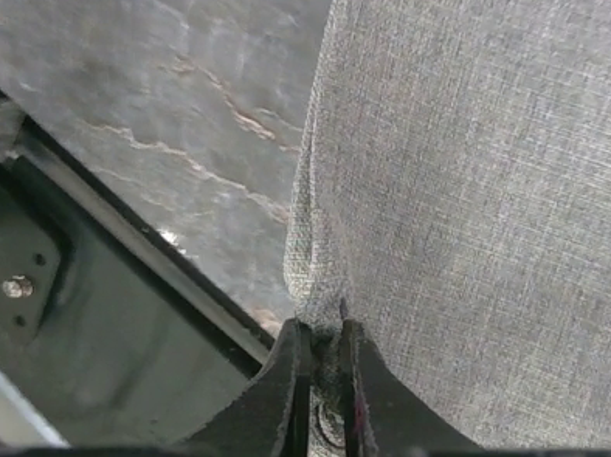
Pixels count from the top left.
1. What is the projected distance from the fingertips to the cloth at (566, 199) along the approach direction?
1.5 inches
2. In which lateral direction, left or right, does the cloth at (566, 199) sit relative to the gripper?
Right
